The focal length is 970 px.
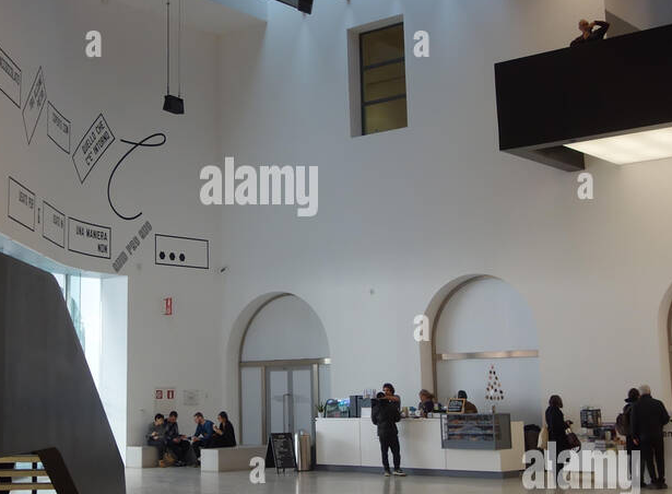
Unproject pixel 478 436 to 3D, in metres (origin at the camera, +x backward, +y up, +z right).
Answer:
(-14.22, -2.74, 2.03)

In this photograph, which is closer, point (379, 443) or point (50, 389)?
point (50, 389)

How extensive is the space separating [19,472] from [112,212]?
9885mm

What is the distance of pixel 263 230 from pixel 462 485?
7485 millimetres

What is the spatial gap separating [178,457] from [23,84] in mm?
7486

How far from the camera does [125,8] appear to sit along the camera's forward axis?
17.8m

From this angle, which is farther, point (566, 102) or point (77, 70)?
point (77, 70)

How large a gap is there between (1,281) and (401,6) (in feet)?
41.3

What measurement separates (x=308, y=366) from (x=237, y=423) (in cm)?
206

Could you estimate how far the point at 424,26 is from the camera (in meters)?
17.0

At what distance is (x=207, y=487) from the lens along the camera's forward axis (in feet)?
43.0

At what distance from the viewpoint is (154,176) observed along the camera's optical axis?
18.2 m

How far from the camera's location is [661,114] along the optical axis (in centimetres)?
1164

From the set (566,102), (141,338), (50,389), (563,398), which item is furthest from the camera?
(141,338)

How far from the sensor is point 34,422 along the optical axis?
6.73 metres

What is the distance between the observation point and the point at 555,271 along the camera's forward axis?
1528 cm

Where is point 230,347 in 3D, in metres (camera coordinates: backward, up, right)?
(-19.19, -1.99, -2.12)

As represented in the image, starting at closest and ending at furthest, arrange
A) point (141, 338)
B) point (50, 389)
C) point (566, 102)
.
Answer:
point (50, 389) → point (566, 102) → point (141, 338)

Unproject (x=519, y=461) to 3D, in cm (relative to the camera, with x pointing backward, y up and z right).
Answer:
(-1438, -312, 265)

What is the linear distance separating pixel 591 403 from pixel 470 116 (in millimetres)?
5018

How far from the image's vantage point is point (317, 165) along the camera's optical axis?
18.2 m

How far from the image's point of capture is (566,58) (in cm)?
1222

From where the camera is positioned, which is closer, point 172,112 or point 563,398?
point 563,398
